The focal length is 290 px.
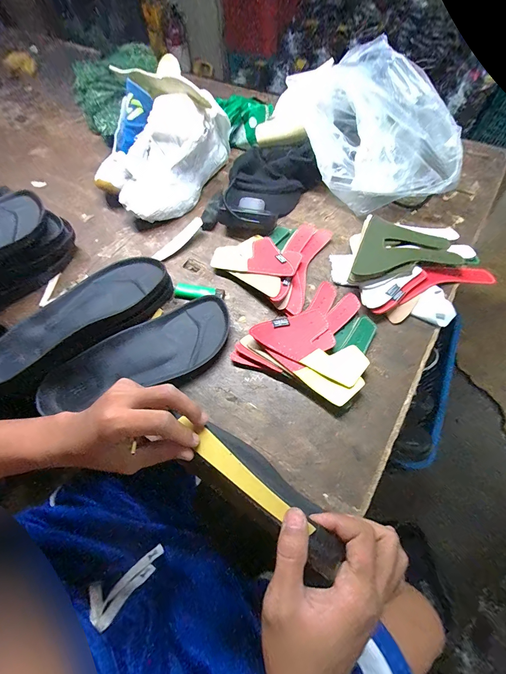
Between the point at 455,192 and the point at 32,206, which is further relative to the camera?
the point at 455,192

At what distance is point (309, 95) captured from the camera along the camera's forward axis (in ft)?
1.76

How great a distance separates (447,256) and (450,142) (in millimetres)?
175

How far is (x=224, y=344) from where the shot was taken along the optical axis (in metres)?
0.42

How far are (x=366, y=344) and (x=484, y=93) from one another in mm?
1634

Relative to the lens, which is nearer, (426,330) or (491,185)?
(426,330)

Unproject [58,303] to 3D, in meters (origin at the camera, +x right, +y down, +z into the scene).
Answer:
(-0.292, -0.051, 0.438)

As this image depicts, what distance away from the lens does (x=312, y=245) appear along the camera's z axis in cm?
50.4

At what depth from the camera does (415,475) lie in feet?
3.18

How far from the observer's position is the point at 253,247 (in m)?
0.50

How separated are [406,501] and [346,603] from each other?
942 millimetres

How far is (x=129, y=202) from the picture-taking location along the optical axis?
0.54 meters

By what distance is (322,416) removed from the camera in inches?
14.74

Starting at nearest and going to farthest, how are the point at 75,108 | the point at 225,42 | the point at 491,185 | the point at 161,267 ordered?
the point at 161,267 < the point at 491,185 < the point at 75,108 < the point at 225,42

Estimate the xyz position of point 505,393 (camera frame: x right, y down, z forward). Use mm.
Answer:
(912, 206, 1058)

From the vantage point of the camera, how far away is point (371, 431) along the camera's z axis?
0.36 metres

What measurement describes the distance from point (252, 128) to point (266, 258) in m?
0.35

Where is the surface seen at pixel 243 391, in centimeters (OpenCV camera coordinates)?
(-1.3, 7.3, 39.5)

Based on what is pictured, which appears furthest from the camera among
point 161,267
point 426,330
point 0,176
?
point 0,176

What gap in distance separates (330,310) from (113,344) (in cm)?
31.7

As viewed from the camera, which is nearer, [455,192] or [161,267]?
[161,267]

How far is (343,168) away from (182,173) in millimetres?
288

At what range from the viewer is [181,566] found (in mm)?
429
